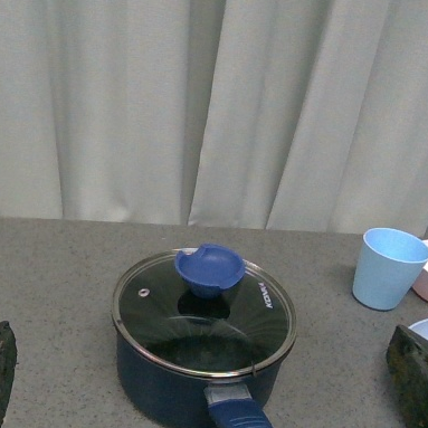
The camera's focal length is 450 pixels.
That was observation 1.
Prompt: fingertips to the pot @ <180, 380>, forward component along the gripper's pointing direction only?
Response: The approach depth from the fingertips to the pot @ <180, 380> is about 6.8 inches.

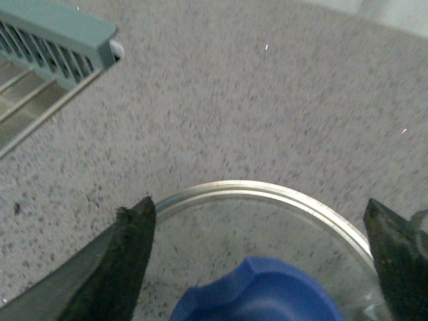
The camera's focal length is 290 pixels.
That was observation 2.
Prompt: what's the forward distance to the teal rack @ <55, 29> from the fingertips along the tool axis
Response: The forward distance from the fingertips along the approach axis to the teal rack @ <55, 29> is 8.2 inches.

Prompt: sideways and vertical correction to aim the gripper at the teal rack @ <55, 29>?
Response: The sideways and vertical offset from the gripper's axis to the teal rack @ <55, 29> is 6.8 inches left and 1.4 inches up.

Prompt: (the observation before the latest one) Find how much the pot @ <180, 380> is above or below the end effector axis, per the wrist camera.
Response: In the eye-in-hand camera, the up/down gap between the gripper's aim and the pot @ <180, 380> is 7.5 inches down.

